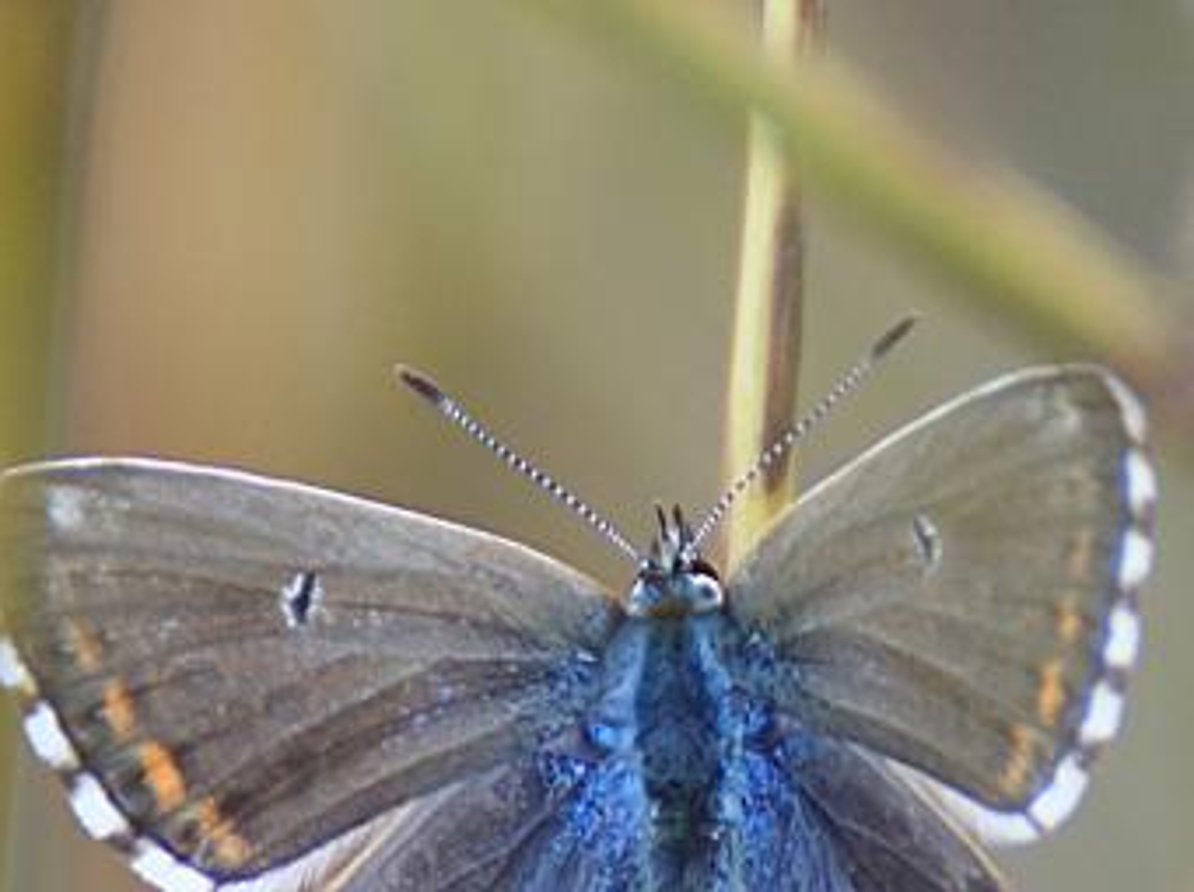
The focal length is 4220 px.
### Length of the straight line joining the butterfly seen at column 607, row 816 and point column 225, row 145 in cm?
2.4 cm

### I'm trying to tell which is farther from the camera, point column 589, row 180 or the butterfly seen at column 607, row 816.
point column 589, row 180

### Between point column 1094, row 627 and point column 1174, row 834, which is nearer the lens?
point column 1094, row 627

